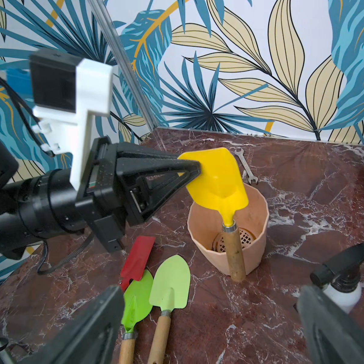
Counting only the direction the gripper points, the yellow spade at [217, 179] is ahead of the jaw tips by 14.1 centimeters.
